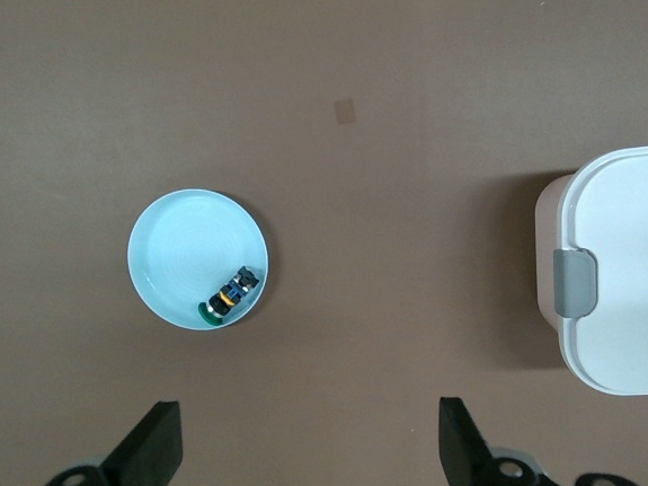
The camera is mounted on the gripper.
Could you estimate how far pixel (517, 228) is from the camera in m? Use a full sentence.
In camera coordinates, pixel (517, 228) has a depth of 0.541 m.
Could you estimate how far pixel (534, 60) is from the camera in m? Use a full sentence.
In camera coordinates, pixel (534, 60) has a depth of 0.511 m.
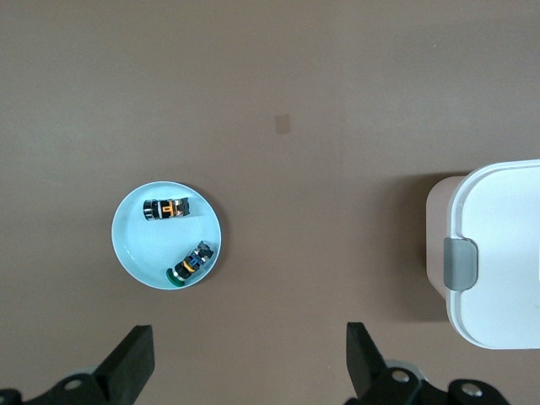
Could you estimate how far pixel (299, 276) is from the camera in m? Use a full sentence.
In camera coordinates, pixel (299, 276) has a depth of 0.561 m.
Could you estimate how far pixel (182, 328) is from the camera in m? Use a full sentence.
In camera coordinates, pixel (182, 328) has a depth of 0.582 m.
